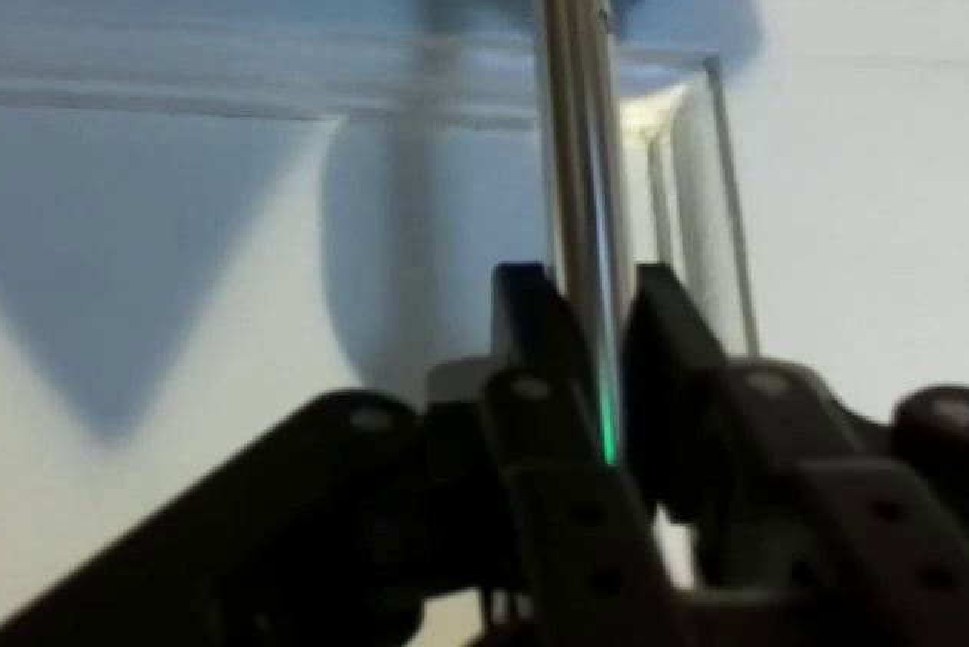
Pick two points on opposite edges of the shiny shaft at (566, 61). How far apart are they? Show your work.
True size ≈ 1.1 cm
Opposite edges: (538, 63), (611, 58)
Apparent size = √((611 - 538)² + (63 - 58)²) = 73 px
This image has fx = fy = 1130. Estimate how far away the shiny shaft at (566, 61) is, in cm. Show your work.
Depth = focal length × true size / apparent size = 1130 × 1.1 / 73 = 17.0 cm
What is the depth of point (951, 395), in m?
0.123
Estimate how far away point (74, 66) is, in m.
0.230
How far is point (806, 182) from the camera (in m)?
0.225
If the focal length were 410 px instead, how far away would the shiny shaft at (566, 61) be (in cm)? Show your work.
Depth = focal length × true size / apparent size = 410 × 1.1 / 73 = 6.2 cm
